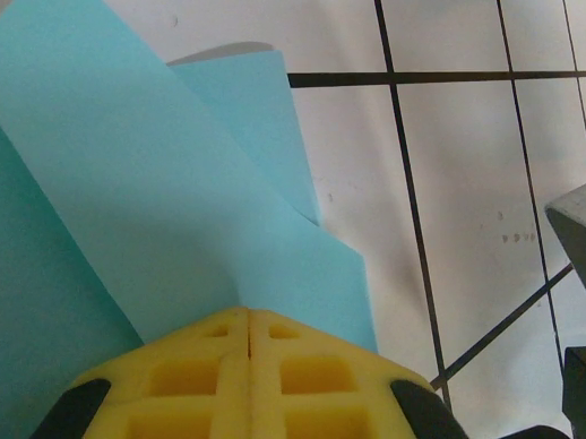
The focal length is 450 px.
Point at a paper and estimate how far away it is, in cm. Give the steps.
Position in the image: (187, 234)
Endpoints: (96, 272), (230, 137)
Apparent size = √((230 − 96)² + (272 − 137)²) = 190 px
True size ≈ 3.9 cm
Distance from the camera = focal length × true size ÷ apparent size = 450 × 3.9 ÷ 190 = 9.2 cm
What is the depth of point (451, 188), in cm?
16.2
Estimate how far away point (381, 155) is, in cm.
13.8
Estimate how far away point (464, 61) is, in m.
0.179
